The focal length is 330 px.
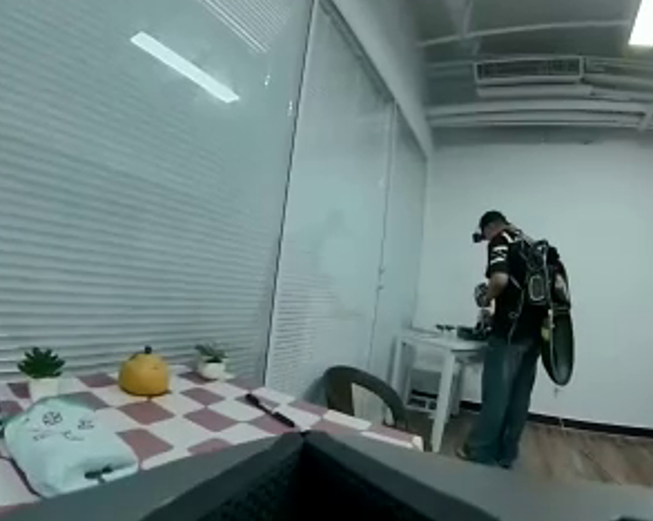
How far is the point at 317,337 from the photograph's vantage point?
1.421m

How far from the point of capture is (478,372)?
2741 mm

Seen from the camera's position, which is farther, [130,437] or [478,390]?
[478,390]

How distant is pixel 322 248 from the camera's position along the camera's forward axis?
4.594 feet

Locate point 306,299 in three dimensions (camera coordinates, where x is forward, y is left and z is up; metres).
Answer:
(1.317, 0.078, -0.155)

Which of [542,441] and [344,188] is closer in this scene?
[344,188]

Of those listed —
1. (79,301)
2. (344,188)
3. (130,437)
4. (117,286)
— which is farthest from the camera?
(344,188)

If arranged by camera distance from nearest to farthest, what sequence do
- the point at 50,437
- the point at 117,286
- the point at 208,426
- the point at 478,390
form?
the point at 50,437
the point at 208,426
the point at 117,286
the point at 478,390

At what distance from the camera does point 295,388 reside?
4.247 ft

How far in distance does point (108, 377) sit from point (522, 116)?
127.26 inches

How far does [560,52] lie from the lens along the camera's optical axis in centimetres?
225.1

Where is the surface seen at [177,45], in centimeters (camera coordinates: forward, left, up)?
(72.2, 37.2, 55.5)

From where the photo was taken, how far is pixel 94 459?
28.1 centimetres

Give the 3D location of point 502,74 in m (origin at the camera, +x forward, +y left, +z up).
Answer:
(2.343, -1.419, 1.465)

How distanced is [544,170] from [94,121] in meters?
3.257

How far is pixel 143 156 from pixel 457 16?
8.869ft

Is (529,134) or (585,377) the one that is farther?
(529,134)

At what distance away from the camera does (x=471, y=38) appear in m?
2.388

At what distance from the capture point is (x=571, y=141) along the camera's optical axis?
2.617m

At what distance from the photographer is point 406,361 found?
252.5cm

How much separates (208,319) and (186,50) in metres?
0.743

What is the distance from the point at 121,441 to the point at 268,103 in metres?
1.045

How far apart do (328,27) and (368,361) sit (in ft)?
5.983
